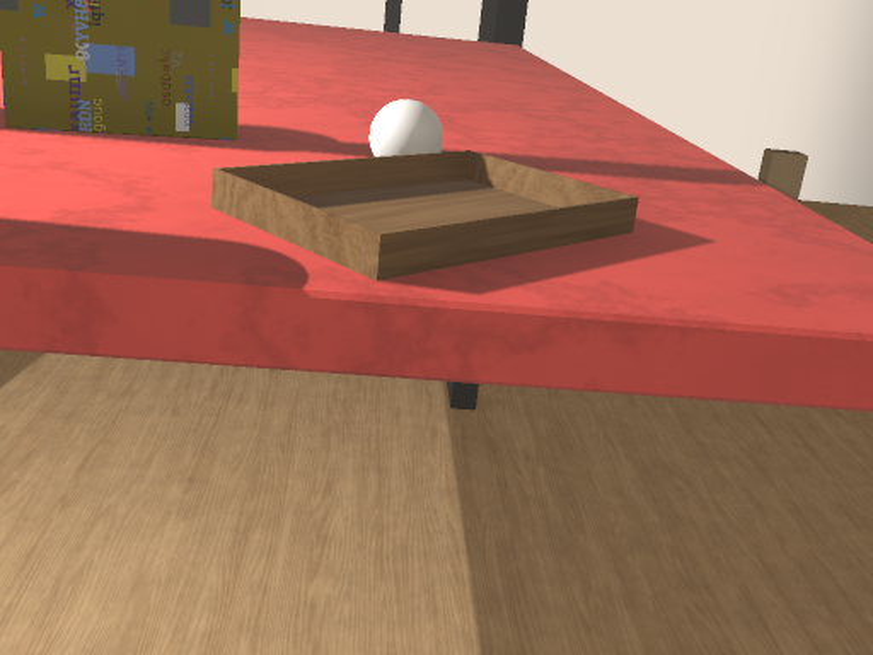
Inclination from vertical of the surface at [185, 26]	0°
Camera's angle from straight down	69°
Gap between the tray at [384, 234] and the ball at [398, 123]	6 millimeters
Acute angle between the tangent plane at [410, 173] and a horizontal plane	90°
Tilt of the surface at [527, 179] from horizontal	90°
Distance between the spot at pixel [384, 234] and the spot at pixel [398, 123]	173 millimeters
